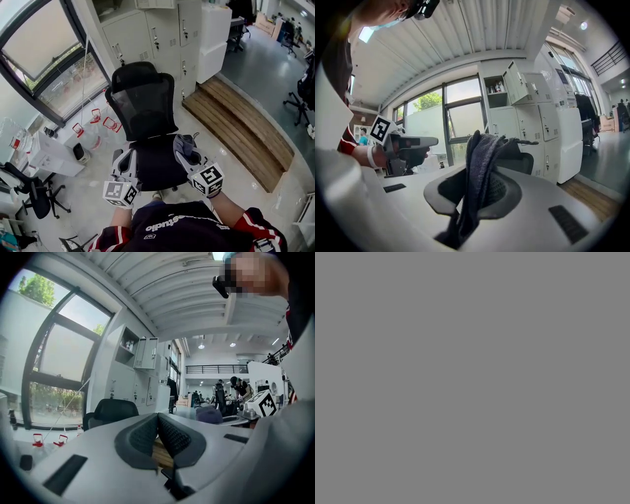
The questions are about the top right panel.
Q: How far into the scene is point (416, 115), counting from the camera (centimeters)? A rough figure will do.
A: About 198 cm.
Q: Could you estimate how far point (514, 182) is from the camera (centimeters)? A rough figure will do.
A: About 6 cm.
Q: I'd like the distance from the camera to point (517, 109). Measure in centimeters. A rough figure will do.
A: About 77 cm.
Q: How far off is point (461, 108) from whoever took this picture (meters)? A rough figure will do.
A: About 1.76 m.
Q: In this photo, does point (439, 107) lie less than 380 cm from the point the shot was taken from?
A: Yep.
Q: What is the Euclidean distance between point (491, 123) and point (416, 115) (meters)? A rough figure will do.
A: About 2.36 m.
